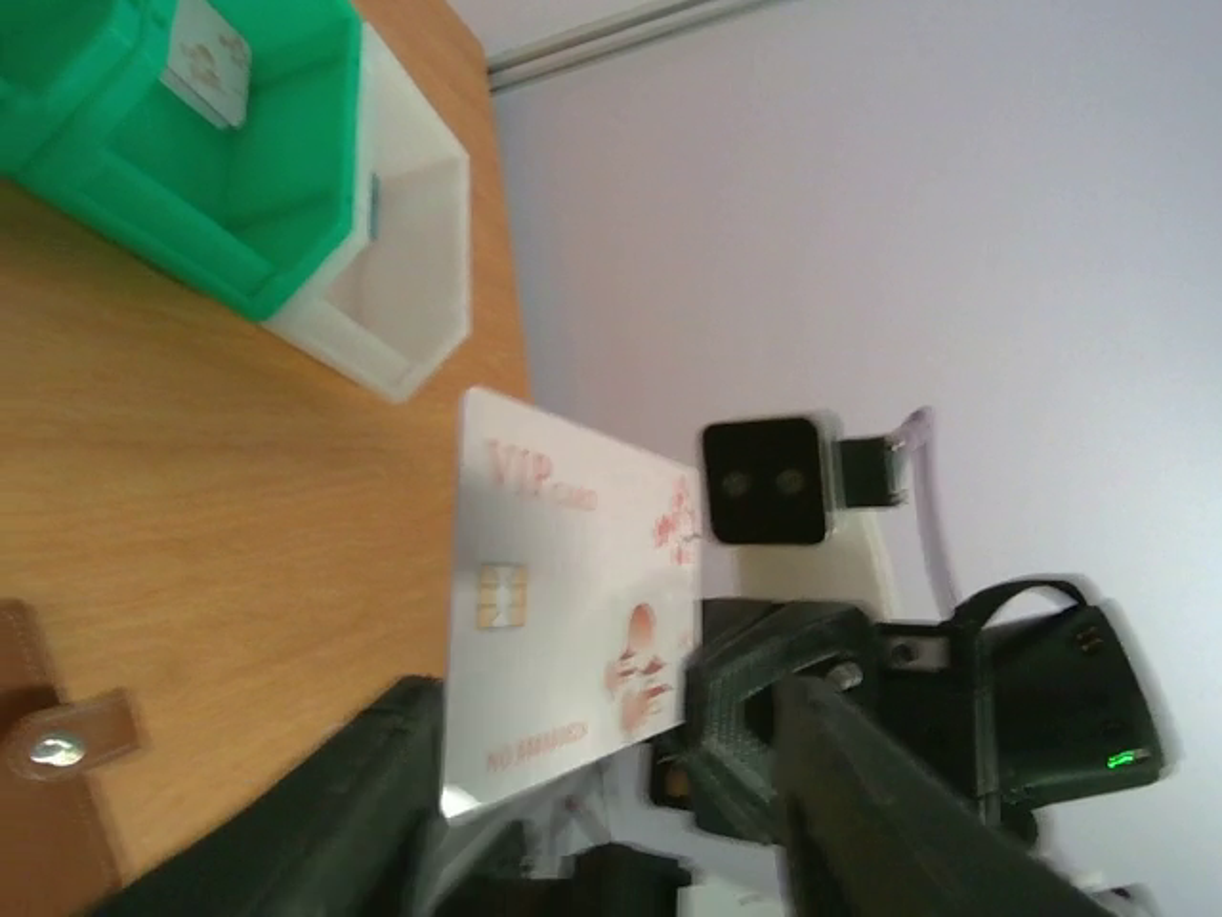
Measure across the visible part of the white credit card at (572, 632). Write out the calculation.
Physical span ≈ 5.4 cm
Opposite edges: (565, 773), (584, 428)
Span in pixels = sqrt((584 - 565)^2 + (773 - 428)^2) = 346 px
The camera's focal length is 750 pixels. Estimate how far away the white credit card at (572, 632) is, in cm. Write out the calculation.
Distance = focal length * physical span / span in pixels = 750 * 5.4 / 346 = 11.7 cm
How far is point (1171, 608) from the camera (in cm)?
63.5
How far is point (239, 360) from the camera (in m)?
0.392
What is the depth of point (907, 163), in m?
0.712
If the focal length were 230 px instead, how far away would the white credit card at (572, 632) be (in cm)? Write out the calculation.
Distance = focal length * physical span / span in pixels = 230 * 5.4 / 346 = 3.6 cm
